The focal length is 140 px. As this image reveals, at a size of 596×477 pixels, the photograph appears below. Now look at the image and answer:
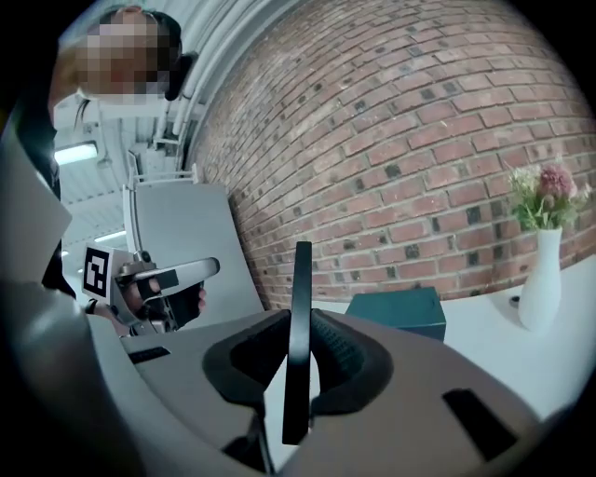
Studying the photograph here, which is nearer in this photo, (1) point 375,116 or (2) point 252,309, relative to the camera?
(1) point 375,116

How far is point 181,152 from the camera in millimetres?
1339

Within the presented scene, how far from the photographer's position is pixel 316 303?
0.62 meters

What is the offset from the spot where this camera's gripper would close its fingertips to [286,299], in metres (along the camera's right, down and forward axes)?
(-0.073, 0.297, 0.664)

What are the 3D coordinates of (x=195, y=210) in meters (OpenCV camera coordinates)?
(-0.558, -0.150, 0.642)

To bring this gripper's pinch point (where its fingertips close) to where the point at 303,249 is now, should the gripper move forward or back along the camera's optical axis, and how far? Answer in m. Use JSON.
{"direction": "forward", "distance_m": 0.028}

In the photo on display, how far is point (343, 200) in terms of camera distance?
0.45 meters

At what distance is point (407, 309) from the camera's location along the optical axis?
0.27m

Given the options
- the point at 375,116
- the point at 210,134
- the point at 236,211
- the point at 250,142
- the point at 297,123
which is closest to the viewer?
the point at 375,116

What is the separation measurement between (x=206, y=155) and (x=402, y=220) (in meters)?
1.59

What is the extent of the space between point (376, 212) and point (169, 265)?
2.822 ft

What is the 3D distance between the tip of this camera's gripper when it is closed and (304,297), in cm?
1.2

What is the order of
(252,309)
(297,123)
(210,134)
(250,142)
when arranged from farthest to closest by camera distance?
(210,134) → (252,309) → (250,142) → (297,123)

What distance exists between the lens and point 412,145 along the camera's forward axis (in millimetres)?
288

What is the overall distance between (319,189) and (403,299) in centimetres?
43.8

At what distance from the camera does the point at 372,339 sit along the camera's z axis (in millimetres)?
56

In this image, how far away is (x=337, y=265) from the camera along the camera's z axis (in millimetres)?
521

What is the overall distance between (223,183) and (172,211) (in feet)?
1.62

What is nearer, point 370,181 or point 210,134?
point 370,181

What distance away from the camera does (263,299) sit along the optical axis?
3.087 ft

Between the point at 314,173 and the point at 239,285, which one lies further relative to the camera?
the point at 239,285

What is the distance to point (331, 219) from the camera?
1.628ft

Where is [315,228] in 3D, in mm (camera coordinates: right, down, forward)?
(58, -38, 547)

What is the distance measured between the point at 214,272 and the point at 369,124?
0.54 meters

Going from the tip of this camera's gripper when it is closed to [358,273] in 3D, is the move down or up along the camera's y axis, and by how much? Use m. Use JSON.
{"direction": "down", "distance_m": 0.072}

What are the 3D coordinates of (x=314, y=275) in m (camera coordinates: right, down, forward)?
(0.061, 0.160, 0.601)

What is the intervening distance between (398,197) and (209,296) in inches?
34.96
